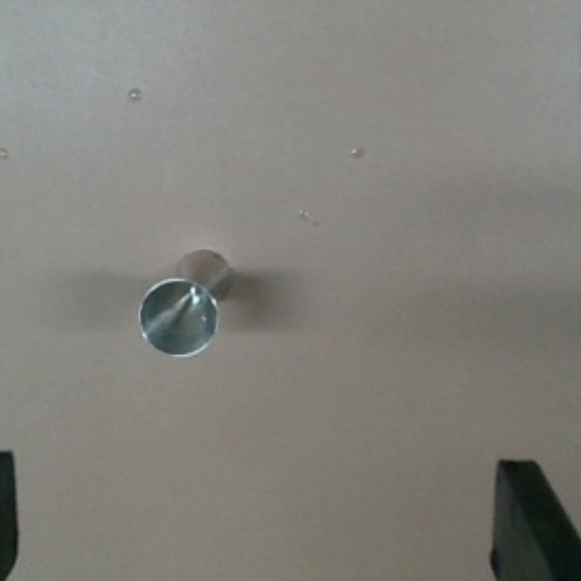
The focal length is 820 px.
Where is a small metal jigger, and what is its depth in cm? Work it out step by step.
Pixel: (181, 309)
Endpoints: (149, 289), (218, 312)
Apparent size = √((218 - 149)² + (312 - 289)²) = 73 px
Physical size ≈ 4.5 cm
Depth = focal length × physical size / apparent size = 820 × 4.5 / 73 = 50.5 cm
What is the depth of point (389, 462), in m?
0.62
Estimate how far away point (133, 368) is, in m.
0.61
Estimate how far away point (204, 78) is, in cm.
58.6
